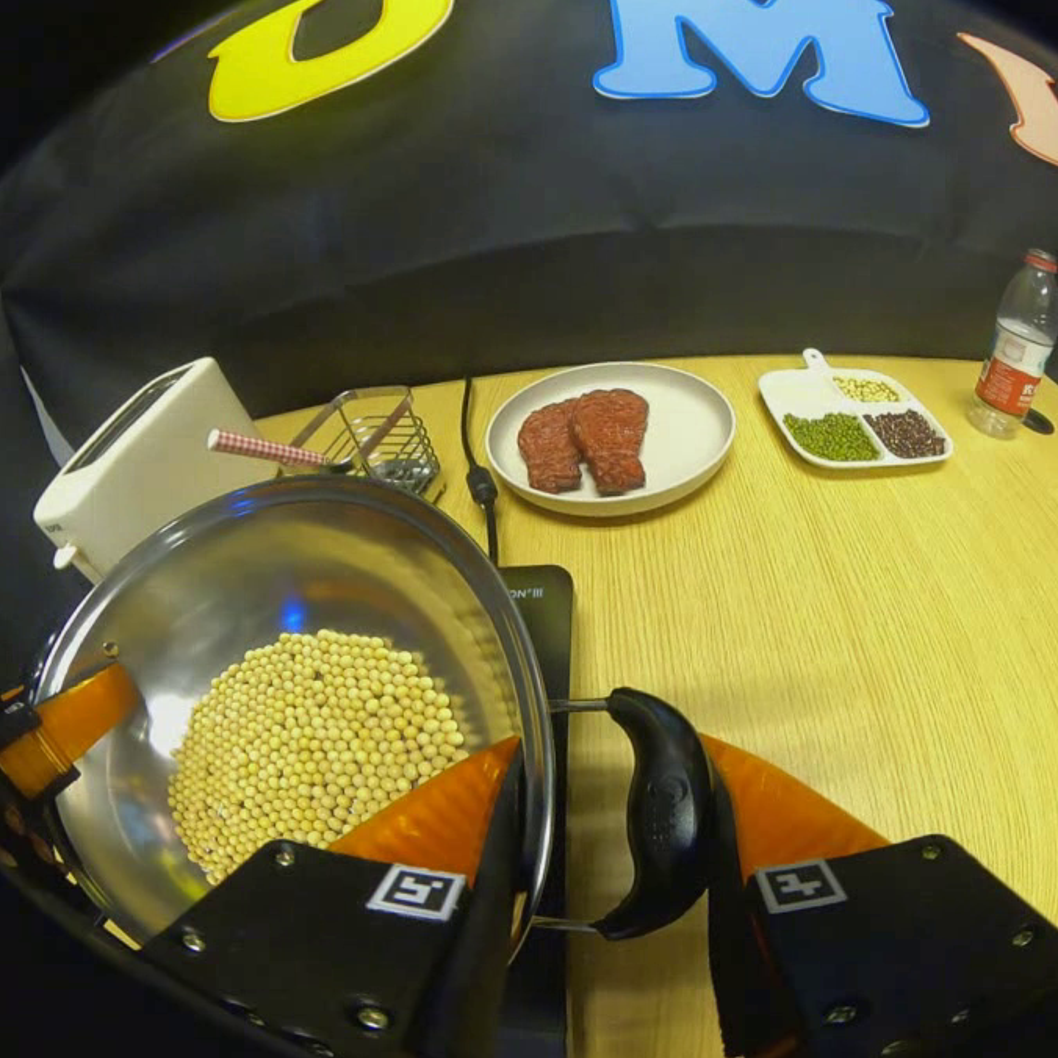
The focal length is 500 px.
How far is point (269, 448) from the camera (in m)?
0.271
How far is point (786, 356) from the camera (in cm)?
51.2
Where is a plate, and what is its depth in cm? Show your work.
Pixel: (689, 437)
Edge pixels: (485, 439), (731, 439)
Apparent size = 731 − 485 = 246 px
True size ≈ 20.5 cm
Distance from the camera = focal length × true size / apparent size = 500 × 20.5 / 246 = 41.7 cm
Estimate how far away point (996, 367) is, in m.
0.340
